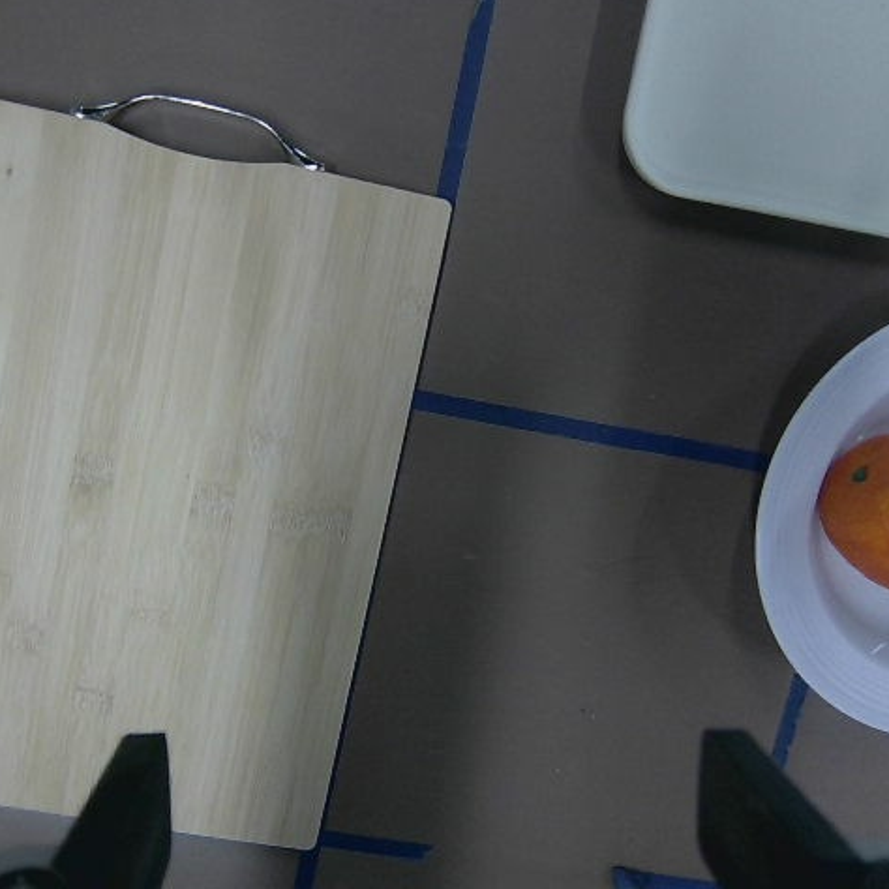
<question>Gripper-to-orange at (886, 499) alignment offset, please. (in centimetres) Positive means right and up.</question>
<answer>[23, 1]</answer>
<question>How far laterally do the gripper fingers have to travel to be aligned with the plate at (873, 646)? (in centimetres) Count right as positive.</question>
<answer>25</answer>
<question>What's the depth to the plate at (873, 646)? (in centimetres)</question>
<answer>44</answer>
<question>how far ahead along the gripper direction is the orange at (886, 499)
(in centimetres)</question>
<answer>23</answer>
